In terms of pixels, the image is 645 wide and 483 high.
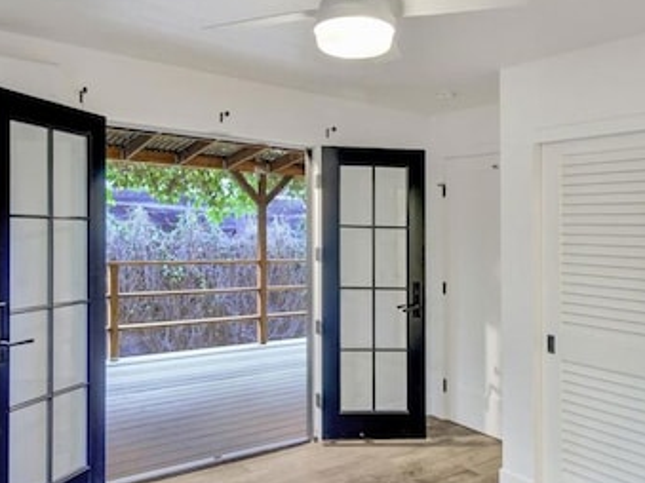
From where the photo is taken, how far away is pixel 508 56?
315cm

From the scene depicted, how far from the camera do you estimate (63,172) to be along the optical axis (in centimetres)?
297

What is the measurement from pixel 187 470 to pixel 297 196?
5452 millimetres

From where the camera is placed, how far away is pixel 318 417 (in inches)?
166

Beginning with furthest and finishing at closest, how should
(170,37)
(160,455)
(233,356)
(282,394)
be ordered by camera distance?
(233,356) > (282,394) > (160,455) > (170,37)

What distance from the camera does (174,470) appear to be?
3.66 m

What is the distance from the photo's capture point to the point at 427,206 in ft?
15.3

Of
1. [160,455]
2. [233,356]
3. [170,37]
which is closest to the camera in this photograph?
[170,37]

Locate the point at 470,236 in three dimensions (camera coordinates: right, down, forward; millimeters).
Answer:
(1161, -37, 4503)

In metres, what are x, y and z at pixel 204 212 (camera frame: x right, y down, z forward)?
(-1.66, -0.42, 8.03)

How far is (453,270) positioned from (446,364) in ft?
2.50

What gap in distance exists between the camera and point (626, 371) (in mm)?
2882

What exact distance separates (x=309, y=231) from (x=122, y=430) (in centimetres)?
213

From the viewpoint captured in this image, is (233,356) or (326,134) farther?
(233,356)

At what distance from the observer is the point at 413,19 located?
8.71ft

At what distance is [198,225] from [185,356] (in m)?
1.87

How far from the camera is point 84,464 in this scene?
10.2 feet

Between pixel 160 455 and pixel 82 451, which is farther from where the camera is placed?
pixel 160 455

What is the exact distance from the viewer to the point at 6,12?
2621 mm

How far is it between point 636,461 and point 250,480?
2.14 metres

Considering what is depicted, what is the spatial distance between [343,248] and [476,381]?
4.87ft

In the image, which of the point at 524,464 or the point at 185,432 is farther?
the point at 185,432

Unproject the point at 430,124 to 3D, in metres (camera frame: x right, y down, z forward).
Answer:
(0.89, -0.97, 4.73)
